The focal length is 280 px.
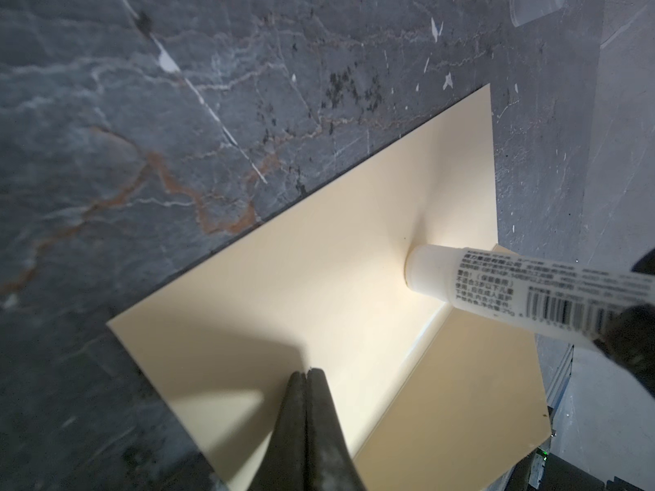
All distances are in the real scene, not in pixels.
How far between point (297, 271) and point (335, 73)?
6.5 centimetres

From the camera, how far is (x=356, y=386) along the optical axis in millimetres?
123

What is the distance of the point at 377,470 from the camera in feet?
0.414

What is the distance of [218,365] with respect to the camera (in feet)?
0.253

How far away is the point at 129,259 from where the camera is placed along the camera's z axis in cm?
5.9

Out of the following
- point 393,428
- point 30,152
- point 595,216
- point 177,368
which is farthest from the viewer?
point 595,216

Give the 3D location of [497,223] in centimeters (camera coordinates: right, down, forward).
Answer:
(12.9, -1.6, 22.0)

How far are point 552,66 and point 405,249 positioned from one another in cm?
28.3

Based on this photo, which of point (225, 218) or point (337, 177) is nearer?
point (225, 218)

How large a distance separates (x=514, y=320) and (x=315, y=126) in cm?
9.7

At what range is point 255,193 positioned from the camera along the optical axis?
7.8cm

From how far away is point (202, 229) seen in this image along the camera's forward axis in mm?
70

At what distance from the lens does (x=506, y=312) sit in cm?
10.8

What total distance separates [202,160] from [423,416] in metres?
0.146

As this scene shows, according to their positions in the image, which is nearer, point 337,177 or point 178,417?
point 178,417

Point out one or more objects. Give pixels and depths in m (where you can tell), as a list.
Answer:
- darker panel [467, 404]
- white glue stick [488, 293]: 0.111 m

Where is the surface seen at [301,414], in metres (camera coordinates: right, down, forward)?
(-0.008, 0.044, 0.079)

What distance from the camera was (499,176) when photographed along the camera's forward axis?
0.695 feet
